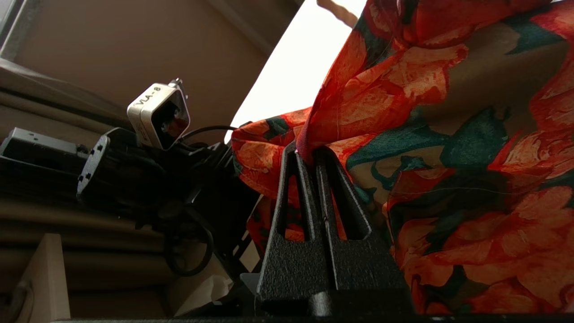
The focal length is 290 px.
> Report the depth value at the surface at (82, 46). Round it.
Close to 4 ft.
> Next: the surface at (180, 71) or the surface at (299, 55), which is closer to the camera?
That's the surface at (299, 55).
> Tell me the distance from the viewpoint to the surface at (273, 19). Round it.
Depth: 5 ft.
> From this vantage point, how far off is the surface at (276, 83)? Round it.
Depth: 3 ft.
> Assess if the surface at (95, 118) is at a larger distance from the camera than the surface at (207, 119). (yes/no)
no
